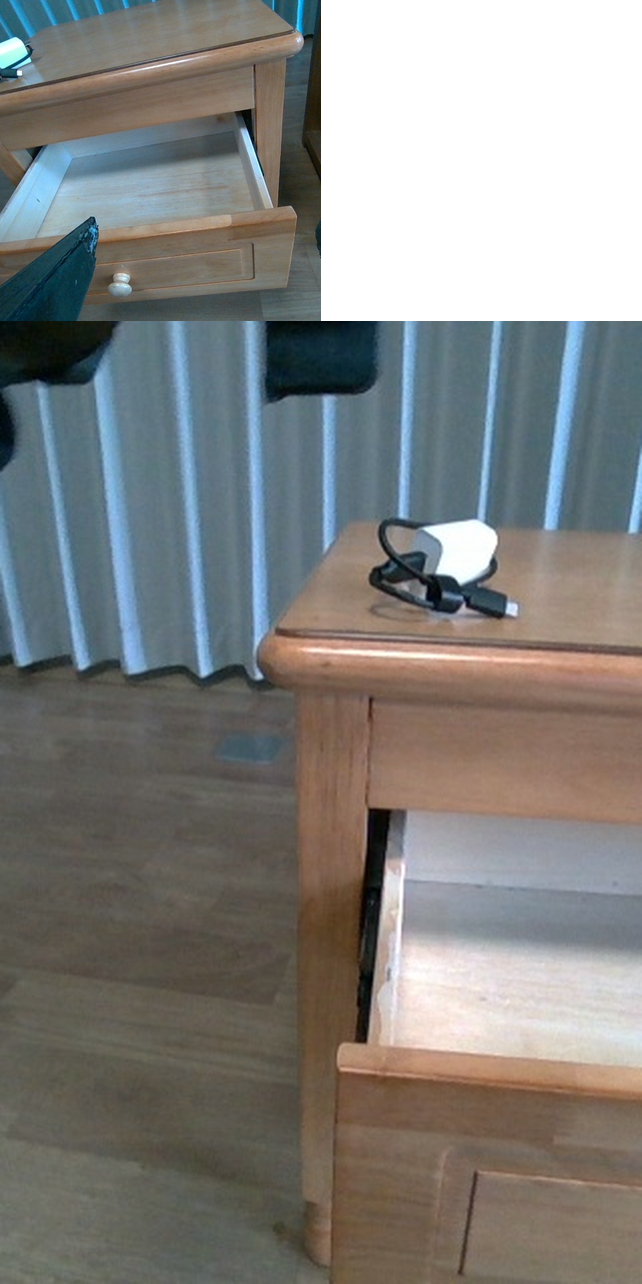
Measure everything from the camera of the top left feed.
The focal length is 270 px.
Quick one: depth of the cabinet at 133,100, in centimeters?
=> 34.8 cm or so.
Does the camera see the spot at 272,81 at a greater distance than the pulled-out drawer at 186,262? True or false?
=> True
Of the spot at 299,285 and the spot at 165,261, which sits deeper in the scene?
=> The spot at 299,285 is the farther one.
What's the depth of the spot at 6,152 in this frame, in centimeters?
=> Close to 42.7 cm.
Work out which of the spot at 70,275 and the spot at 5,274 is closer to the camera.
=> The spot at 70,275, it seems.
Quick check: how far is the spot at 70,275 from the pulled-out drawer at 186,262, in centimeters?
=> It comes to 20.3 cm.
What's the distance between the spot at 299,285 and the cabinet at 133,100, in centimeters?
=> It's about 49.7 cm.
